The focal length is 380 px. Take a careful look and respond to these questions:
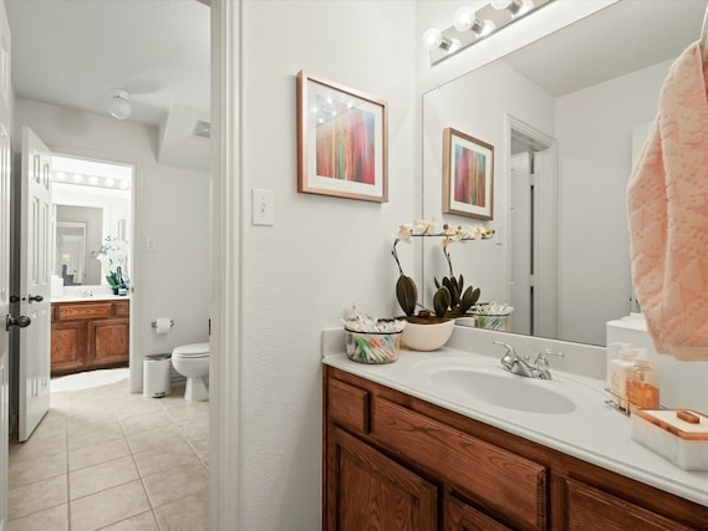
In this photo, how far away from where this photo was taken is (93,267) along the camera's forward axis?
15.2 feet

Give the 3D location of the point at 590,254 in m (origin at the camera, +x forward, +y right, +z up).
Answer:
(1.25, 0.75, 0.04)

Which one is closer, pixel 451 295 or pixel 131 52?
pixel 451 295

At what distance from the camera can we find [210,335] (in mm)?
1301

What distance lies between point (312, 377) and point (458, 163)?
1.07 meters

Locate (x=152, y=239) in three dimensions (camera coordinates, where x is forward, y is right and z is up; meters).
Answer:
(3.46, -1.85, 0.24)

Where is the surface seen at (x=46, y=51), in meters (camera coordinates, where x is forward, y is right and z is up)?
(2.26, -1.86, 1.30)

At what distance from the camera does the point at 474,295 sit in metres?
1.60

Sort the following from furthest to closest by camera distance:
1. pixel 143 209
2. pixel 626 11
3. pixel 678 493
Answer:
1. pixel 143 209
2. pixel 626 11
3. pixel 678 493

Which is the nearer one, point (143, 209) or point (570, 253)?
point (570, 253)

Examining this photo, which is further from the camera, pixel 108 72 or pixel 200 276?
pixel 200 276

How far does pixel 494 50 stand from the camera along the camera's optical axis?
150 cm

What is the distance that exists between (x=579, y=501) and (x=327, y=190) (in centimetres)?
113

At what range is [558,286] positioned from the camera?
52.5 inches

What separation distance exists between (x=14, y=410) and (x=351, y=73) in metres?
3.27

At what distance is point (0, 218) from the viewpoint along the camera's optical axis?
1.21 metres

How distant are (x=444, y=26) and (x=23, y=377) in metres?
3.15

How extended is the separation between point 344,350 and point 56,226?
462cm

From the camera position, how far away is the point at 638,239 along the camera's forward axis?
2.11 feet

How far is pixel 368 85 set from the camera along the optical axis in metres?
1.60

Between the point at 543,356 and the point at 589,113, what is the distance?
785mm

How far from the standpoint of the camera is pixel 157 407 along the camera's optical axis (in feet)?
9.86

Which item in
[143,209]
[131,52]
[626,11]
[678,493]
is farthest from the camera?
[143,209]
